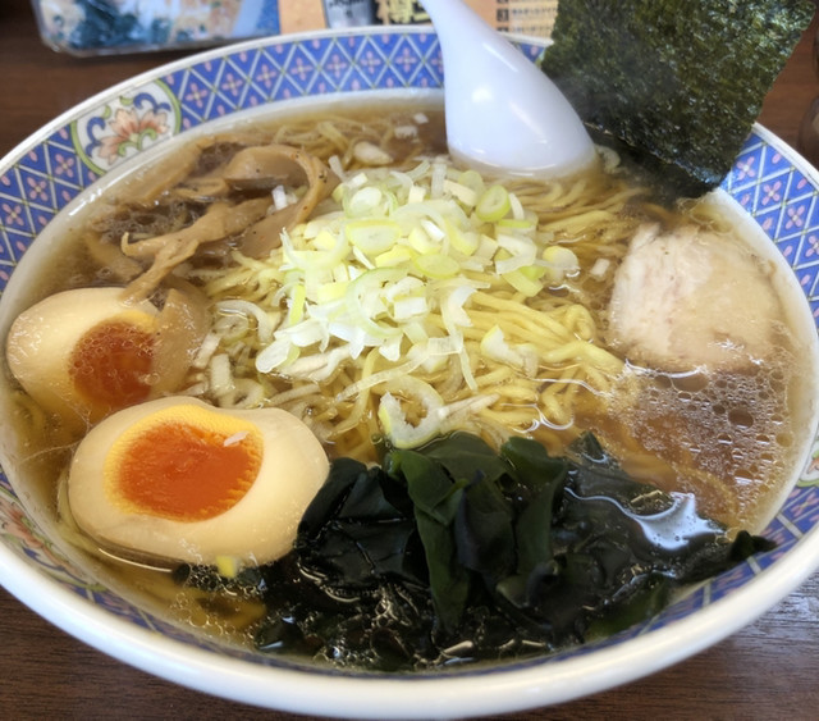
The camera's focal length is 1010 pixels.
The egg white at (224, 530): how wide? Use millimetres.
Answer: 35 mm
The chashu pork slice at (692, 302): how wide? Use millimetres.
Answer: 44 mm
The halved soft-boiled egg at (196, 482): how wide? Use millimetres.
Answer: 35 mm
